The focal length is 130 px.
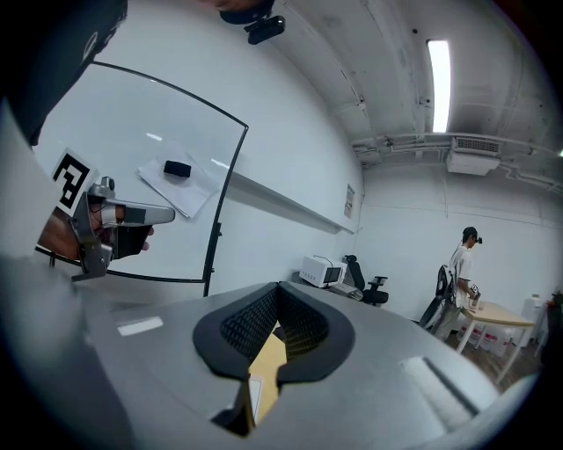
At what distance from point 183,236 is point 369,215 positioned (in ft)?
10.263

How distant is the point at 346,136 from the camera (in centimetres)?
207.0

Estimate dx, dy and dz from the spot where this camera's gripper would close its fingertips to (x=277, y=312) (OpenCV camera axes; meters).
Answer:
(0.004, 0.023, -0.009)

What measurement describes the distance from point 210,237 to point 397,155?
3.549 m

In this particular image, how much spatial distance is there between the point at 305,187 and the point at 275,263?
33.44 inches

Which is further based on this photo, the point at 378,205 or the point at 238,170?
the point at 378,205

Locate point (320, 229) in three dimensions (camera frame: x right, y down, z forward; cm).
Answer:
(59.0, 13.3, 192.4)

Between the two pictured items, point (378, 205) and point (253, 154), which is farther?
point (378, 205)

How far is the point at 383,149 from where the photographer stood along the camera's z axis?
81.67 inches

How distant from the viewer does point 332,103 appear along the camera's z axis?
1535 millimetres

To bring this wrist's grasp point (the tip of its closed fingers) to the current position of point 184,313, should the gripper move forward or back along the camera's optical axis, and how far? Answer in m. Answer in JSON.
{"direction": "back", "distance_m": 0.054}

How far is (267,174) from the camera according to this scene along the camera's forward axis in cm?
99.8

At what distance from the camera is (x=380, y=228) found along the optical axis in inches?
93.04

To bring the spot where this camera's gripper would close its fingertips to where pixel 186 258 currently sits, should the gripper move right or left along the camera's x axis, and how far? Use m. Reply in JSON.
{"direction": "left", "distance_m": 0.440}

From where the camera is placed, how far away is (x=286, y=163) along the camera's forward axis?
112.7 cm

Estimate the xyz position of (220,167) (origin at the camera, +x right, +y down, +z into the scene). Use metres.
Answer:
(-0.303, -0.269, 0.609)

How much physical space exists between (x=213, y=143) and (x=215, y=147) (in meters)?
0.020

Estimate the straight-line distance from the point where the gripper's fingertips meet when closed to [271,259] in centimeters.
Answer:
126.2

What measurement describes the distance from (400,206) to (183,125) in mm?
3301

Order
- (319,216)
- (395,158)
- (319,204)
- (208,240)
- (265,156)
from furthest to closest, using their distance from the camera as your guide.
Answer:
(395,158) → (319,216) → (319,204) → (265,156) → (208,240)

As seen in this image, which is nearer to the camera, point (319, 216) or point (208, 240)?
point (208, 240)

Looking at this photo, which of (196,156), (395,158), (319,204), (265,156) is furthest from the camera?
(395,158)

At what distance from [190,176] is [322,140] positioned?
5.277ft

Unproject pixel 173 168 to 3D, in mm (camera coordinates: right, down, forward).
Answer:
(-447, -220, 446)

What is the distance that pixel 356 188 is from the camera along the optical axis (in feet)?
8.132

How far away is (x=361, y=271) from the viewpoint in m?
2.466

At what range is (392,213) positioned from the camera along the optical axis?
222.7 cm
